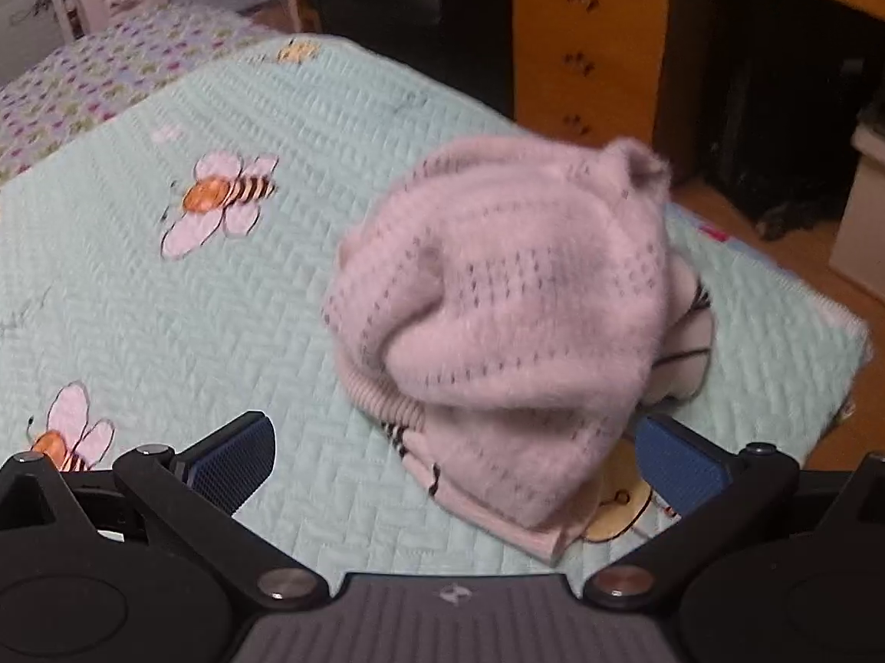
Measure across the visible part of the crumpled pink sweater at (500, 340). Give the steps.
True size ~ 25.3 cm
Edges: (402, 462), (653, 152)
Size in pixels = sqrt((653 - 402)**2 + (462 - 152)**2) = 399 px
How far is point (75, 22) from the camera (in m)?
1.77
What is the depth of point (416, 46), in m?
1.25
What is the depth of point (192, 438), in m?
0.37
